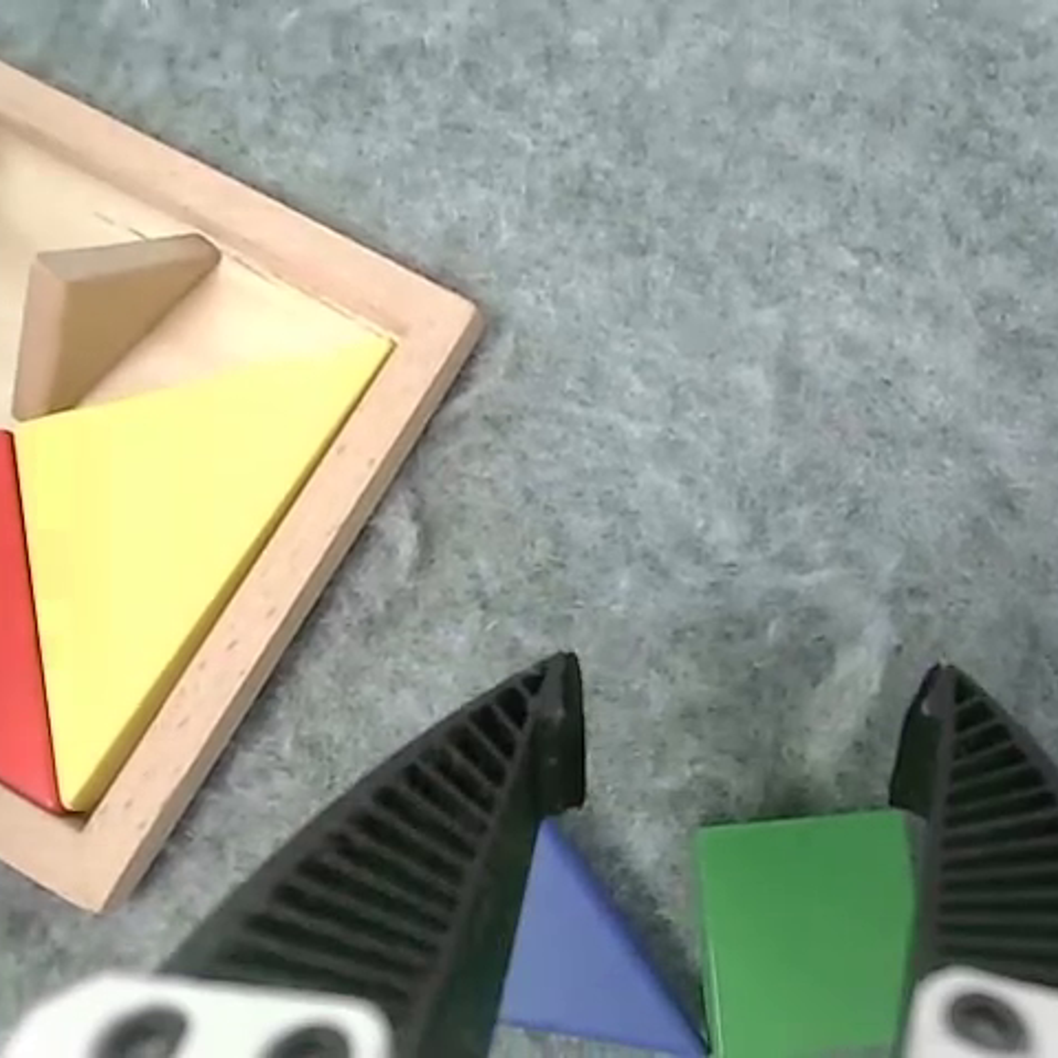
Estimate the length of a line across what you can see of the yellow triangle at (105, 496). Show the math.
True size ≈ 5.2 cm
Edges: (17, 439), (237, 581)
Size in pixels = sqrt((237 - 17)^2 + (581 - 439)^2) = 262 px
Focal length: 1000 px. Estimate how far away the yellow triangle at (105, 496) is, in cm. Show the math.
Distance = focal length * true size / size in pixels = 1000 * 5.2 / 262 = 19.8 cm
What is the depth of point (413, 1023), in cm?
7.7
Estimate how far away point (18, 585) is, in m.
0.186
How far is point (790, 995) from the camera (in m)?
0.167
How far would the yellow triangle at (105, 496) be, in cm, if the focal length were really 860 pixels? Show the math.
Distance = focal length * true size / size in pixels = 860 * 5.2 / 262 = 17.1 cm
